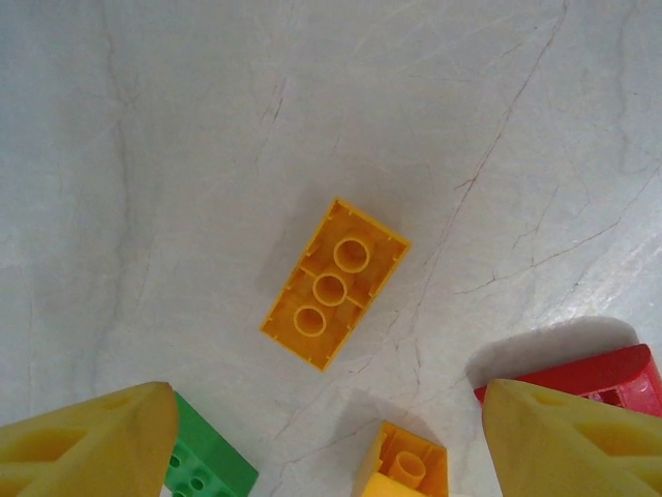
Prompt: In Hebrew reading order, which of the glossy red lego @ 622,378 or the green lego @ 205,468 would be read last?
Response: the green lego

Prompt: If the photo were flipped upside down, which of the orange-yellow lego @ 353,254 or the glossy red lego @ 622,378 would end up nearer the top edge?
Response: the glossy red lego

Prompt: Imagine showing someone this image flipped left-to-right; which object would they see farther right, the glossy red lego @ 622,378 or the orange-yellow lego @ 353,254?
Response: the orange-yellow lego

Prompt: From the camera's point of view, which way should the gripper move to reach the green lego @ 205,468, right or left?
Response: left

